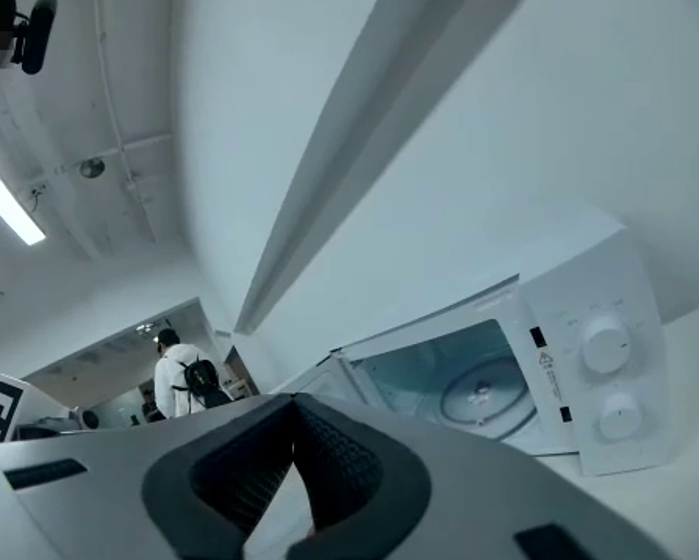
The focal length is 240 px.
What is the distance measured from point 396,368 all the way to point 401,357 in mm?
32

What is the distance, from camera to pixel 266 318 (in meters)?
1.913

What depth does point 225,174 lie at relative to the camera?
101.5 cm

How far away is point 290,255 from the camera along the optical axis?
1.220 m

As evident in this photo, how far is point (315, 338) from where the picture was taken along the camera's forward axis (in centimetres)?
141.2

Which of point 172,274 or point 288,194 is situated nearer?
point 288,194

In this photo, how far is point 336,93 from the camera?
0.475 m

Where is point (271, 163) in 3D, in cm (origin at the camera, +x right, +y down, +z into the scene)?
(-25.6, -40.4, 72.9)

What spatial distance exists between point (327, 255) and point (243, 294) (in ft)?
3.064

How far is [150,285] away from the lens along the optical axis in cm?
235.5

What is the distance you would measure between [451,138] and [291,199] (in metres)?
0.538

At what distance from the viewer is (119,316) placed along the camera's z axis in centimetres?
201.9

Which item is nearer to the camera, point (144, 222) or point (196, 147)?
point (196, 147)

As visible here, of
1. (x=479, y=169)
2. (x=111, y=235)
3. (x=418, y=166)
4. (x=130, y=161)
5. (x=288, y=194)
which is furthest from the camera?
(x=111, y=235)

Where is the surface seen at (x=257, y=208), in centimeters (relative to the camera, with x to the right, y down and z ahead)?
(-38.5, -30.8, 92.7)

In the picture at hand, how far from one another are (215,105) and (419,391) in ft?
4.420

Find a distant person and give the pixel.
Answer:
[177,380]

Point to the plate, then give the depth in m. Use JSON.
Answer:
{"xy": [487, 390], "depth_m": 0.399}

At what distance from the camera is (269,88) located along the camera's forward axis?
1.897 feet
